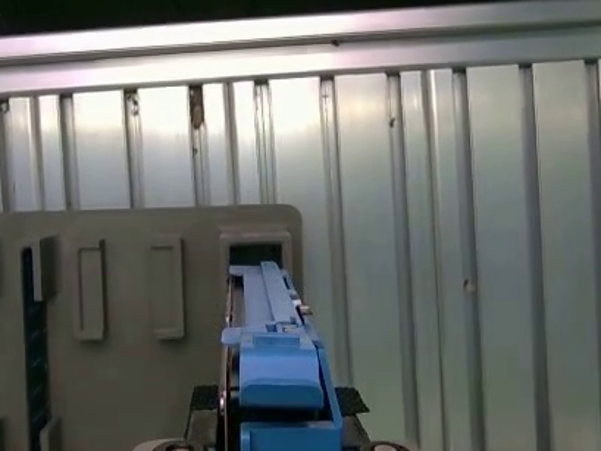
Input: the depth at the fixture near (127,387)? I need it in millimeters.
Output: 346mm from the camera.
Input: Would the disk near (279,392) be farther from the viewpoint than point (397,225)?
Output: No.
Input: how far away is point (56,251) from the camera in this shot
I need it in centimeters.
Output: 33.5cm from the camera.
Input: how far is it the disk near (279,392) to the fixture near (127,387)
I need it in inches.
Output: Close to 10.0in.
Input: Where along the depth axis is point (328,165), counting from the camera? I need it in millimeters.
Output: 358mm from the camera.
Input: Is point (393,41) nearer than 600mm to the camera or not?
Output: Yes.
